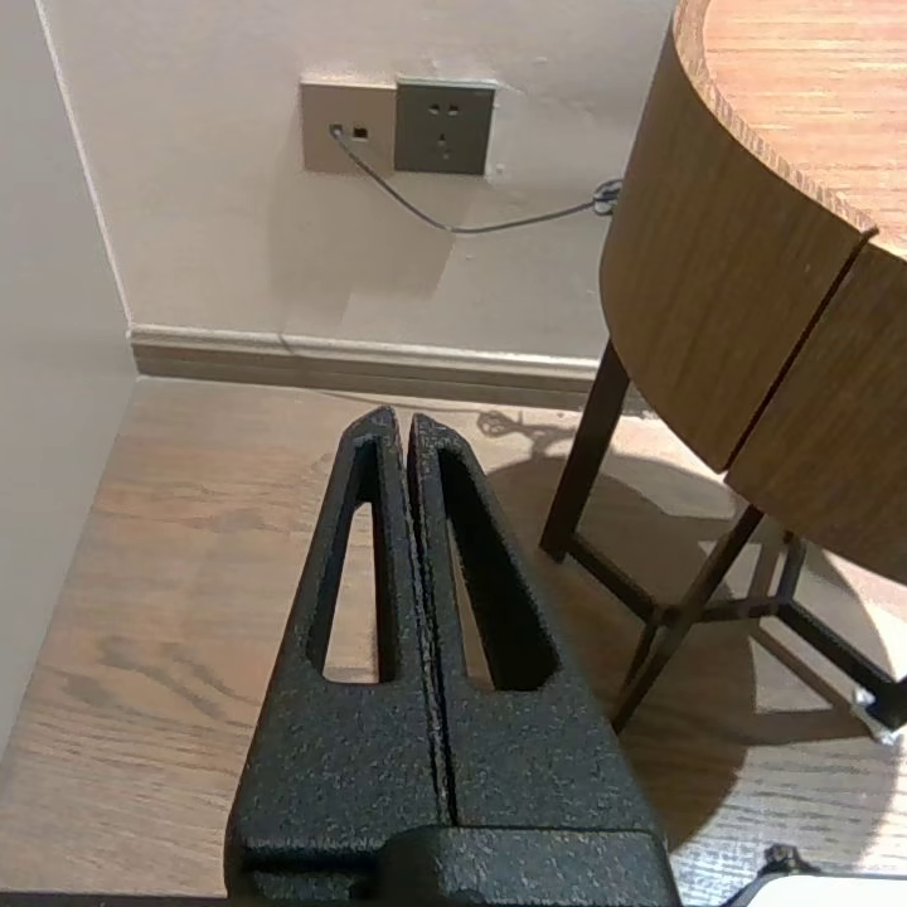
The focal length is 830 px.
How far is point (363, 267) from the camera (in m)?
0.93
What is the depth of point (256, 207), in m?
0.88
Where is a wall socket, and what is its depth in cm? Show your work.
Position in the image: (444, 108)
Endpoints: (395, 124), (488, 129)
Size in pixels = √((488 − 395)² + (129 − 124)²) = 93 px
Actual size ≈ 9.0 cm
Distance from the camera = focal length × actual size ÷ size in pixels = 830 × 9.0 ÷ 93 = 80.3 cm
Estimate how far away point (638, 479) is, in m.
1.03
